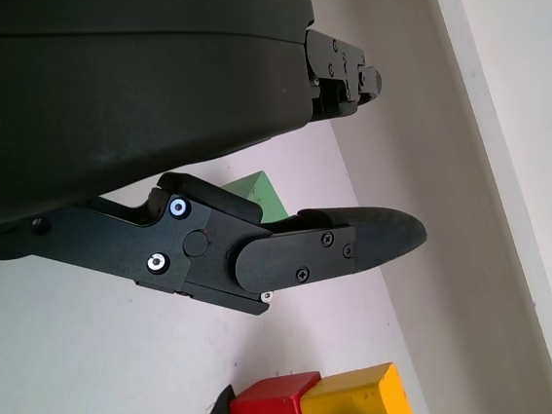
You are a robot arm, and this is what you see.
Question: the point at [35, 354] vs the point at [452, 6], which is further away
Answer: the point at [452, 6]

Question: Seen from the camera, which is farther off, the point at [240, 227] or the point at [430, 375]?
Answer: the point at [430, 375]

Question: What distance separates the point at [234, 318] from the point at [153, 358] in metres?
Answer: ~0.071 meters

